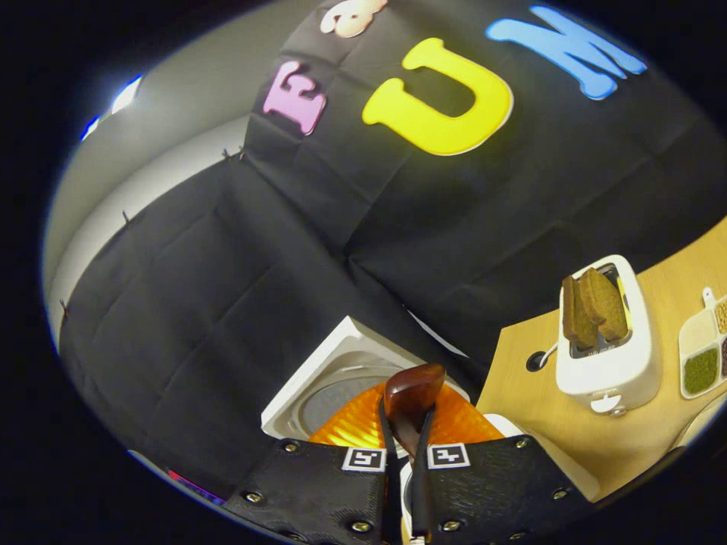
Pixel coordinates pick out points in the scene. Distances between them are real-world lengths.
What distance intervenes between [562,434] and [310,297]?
0.875m

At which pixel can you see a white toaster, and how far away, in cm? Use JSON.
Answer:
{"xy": [606, 356], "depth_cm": 15.3}

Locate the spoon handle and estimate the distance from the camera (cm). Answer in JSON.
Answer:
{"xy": [410, 394], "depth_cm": 9.1}

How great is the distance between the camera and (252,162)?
2.635ft

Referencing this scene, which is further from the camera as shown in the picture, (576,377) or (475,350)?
(475,350)

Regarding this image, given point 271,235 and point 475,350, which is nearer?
point 475,350

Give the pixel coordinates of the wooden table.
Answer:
(643,440)

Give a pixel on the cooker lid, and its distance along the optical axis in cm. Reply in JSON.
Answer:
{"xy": [365, 417], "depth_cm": 9.5}

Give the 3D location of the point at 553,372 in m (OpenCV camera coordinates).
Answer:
(0.365, 0.228, 0.341)

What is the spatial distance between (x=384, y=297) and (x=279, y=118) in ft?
2.609

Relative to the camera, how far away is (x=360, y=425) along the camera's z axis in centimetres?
8.8

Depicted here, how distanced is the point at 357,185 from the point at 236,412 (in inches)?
36.70

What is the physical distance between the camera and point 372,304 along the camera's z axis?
78.0cm

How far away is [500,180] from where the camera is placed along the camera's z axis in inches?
17.16

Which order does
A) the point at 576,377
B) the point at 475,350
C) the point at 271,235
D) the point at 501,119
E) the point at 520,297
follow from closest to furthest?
the point at 576,377, the point at 501,119, the point at 520,297, the point at 475,350, the point at 271,235

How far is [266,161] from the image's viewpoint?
766 millimetres

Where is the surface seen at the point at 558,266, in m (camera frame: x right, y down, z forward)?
(0.464, -0.018, 0.456)

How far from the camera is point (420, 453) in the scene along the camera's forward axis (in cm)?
6.3

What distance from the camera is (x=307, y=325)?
0.860 metres

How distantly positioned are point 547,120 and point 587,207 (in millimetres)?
224

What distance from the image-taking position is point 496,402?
0.430 meters
